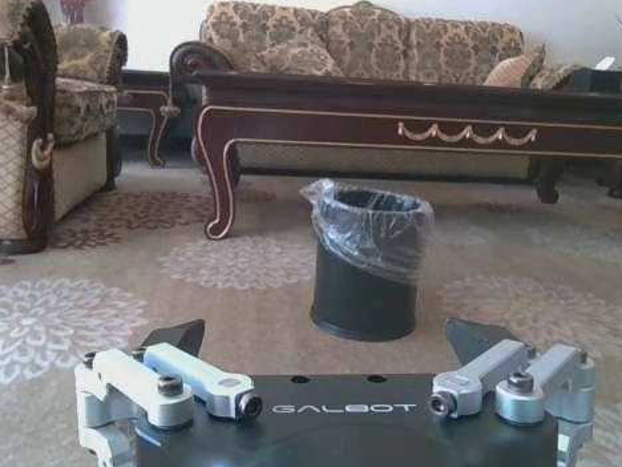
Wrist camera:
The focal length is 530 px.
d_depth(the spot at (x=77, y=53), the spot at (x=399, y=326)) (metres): 0.9
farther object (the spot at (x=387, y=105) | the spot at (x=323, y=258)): spot at (x=387, y=105)
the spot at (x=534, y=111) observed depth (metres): 1.6
